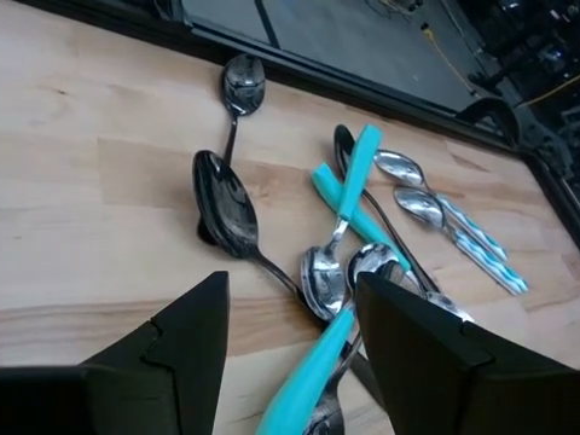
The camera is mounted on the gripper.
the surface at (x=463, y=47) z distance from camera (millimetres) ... 4640
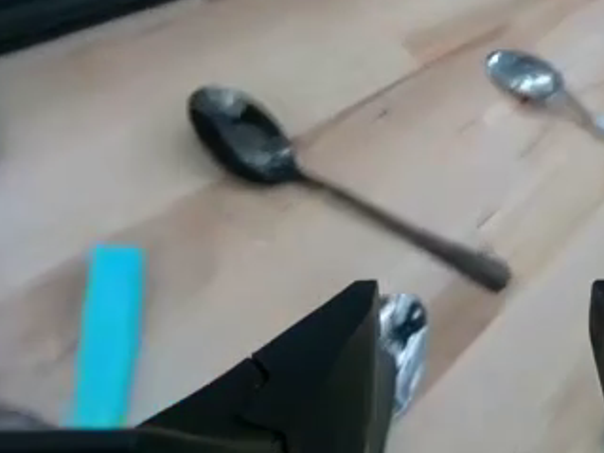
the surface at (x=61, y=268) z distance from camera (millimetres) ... 251
